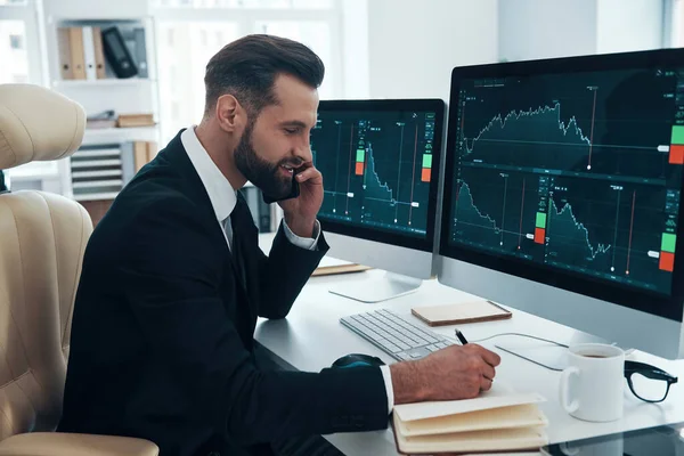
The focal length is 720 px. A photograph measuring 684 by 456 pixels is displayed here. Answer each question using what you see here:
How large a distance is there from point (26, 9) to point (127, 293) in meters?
3.48

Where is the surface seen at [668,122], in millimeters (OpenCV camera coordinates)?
(479, -155, 1052)

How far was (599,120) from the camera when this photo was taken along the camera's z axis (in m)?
1.16

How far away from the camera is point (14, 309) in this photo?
1.32 meters

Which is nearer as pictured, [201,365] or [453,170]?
[201,365]

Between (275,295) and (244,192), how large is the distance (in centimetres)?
156

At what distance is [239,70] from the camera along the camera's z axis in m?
1.29

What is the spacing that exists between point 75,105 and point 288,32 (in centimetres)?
355

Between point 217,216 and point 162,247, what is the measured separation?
0.21m

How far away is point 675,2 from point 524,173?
3589mm

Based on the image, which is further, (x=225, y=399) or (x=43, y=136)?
(x=43, y=136)

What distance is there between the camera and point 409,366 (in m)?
1.05

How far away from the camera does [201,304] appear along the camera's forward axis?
1.05 metres

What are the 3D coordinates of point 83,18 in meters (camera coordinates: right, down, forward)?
(-1.36, -1.10, 3.79)

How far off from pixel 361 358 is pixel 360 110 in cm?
77

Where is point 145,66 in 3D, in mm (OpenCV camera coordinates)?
(-1072, -879, 3908)

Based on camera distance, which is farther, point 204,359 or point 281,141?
point 281,141

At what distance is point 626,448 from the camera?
918mm

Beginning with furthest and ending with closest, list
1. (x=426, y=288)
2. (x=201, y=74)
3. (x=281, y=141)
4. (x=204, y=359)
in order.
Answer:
(x=201, y=74) → (x=426, y=288) → (x=281, y=141) → (x=204, y=359)

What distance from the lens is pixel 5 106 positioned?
131 cm

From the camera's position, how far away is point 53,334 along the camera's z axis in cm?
142

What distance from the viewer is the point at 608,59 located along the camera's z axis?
3.75 feet

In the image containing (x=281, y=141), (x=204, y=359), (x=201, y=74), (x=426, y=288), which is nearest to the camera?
(x=204, y=359)
